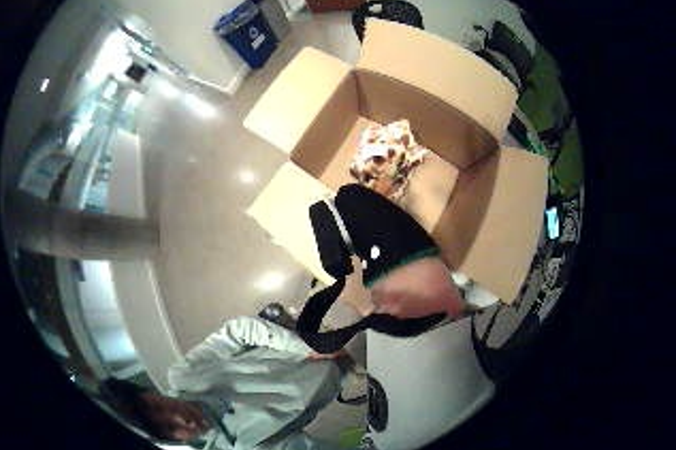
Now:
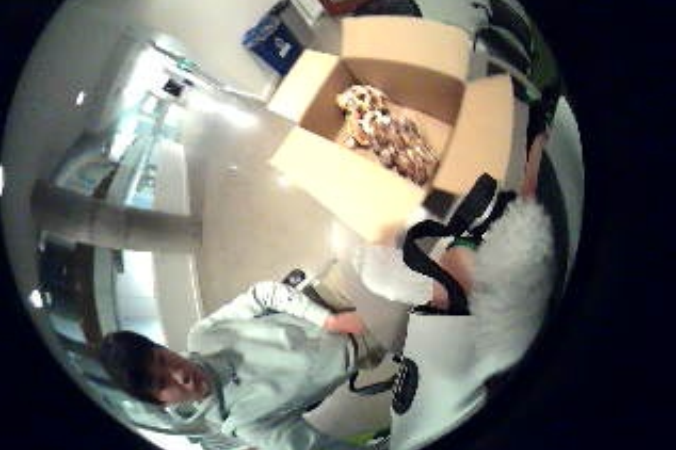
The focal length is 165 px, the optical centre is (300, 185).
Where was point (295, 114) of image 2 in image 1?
[285, 140]
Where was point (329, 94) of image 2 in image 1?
[331, 116]
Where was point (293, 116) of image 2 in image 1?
[282, 142]
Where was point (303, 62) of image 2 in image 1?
[299, 64]
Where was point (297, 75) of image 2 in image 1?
[289, 81]
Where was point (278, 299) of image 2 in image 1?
[257, 336]
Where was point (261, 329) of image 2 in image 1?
[244, 367]
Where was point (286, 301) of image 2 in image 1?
[266, 337]
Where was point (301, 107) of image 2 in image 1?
[296, 132]
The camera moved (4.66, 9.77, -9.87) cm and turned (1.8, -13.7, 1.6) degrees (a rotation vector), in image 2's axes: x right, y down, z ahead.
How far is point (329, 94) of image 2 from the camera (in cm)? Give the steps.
Same point in image 1: (331, 116)
Lens distortion: too large to triangulate
Depth ≈ 35.9 cm
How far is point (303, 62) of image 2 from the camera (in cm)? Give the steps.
Same point in image 1: (299, 64)
Lens distortion: too large to triangulate
Depth ≈ 34.8 cm
